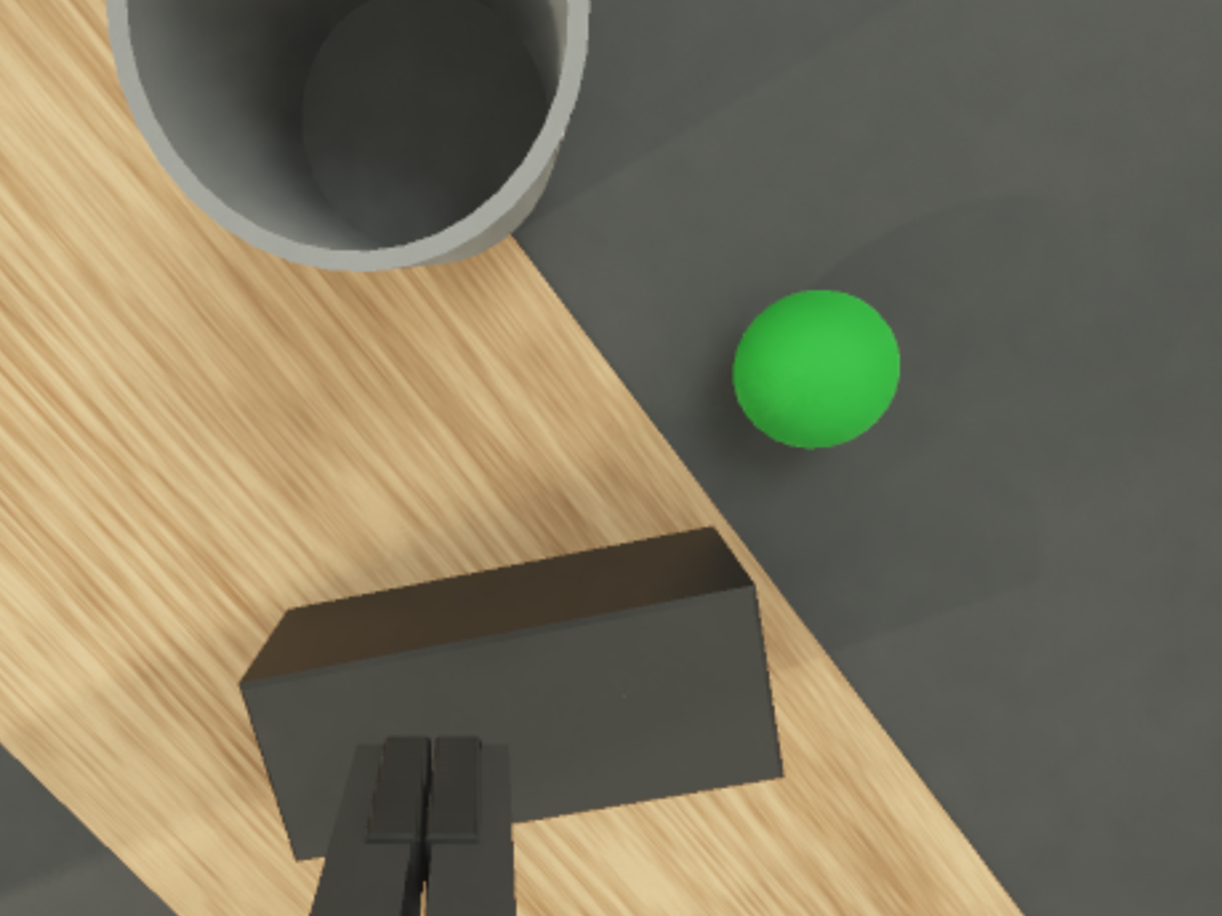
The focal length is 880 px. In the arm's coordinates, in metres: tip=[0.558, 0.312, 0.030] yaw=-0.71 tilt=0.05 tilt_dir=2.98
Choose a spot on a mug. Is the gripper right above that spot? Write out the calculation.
Mug: pixel (350, 46)
Going straight down, the gripper lands at: (451, 666)
Offset right in the picture: about -0.029 m
Offset up in the picture: about 0.147 m
Picture right, in the arm's axes = (cos(yaw), sin(yaw)) = (cos(-0.71), sin(-0.71)) = (0.758, -0.652)
Picture up, in the arm's axes = (-sin(yaw), cos(yaw)) = (0.652, 0.758)
Move = offset right * picture right + offset up * picture up = -0.029 * (0.758, -0.652) + 0.147 * (0.652, 0.758) = (0.074, 0.130) m
Goal = tip + move = (0.558, 0.312) + (0.074, 0.130) = (0.632, 0.442) m
Length of the move = sqrt(0.074^2 + 0.130^2) = 0.150 m
Lined up (within 0.02 m)? 0.150 >= 0.02, so no
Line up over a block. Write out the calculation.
Block: pixel (531, 675)
Going straight down, the gripper lands at: (451, 666)
Offset right in the picture: about 0.020 m
Offset up in the picture: about -0.001 m
Picture right, in the arm's axes = (cos(yaw), sin(yaw)) = (cos(-0.71), sin(-0.71)) = (0.758, -0.652)
Picture up, in the arm's axes = (-sin(yaw), cos(yaw)) = (0.652, 0.758)
Move = offset right * picture right + offset up * picture up = 0.020 * (0.758, -0.652) + (-0.001) * (0.652, 0.758) = (0.015, -0.014) m
Goal = tip + move = (0.558, 0.312) + (0.015, -0.014) = (0.573, 0.298) m
Length of the move = sqrt(0.015^2 + (-0.014)^2) = 0.021 m
Already lined up (within 0.02 m)? 0.021 >= 0.02, so no
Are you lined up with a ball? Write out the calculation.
Ball: pixel (815, 368)
Going straight down, the gripper lands at: (451, 666)
Offset right in the picture: about 0.084 m
Offset up in the picture: about 0.072 m
Picture right, in the arm's axes = (cos(yaw), sin(yaw)) = (cos(-0.71), sin(-0.71)) = (0.758, -0.652)
Picture up, in the arm's axes = (-sin(yaw), cos(yaw)) = (0.652, 0.758)
Move = offset right * picture right + offset up * picture up = 0.084 * (0.758, -0.652) + 0.072 * (0.652, 0.758) = (0.111, 0.000) m
Goal = tip + move = (0.558, 0.312) + (0.111, 0.000) = (0.669, 0.312) m
Length of the move = sqrt(0.111^2 + 0.000^2) = 0.111 m
Lined up (within 0.02 m)? 0.111 >= 0.02, so no
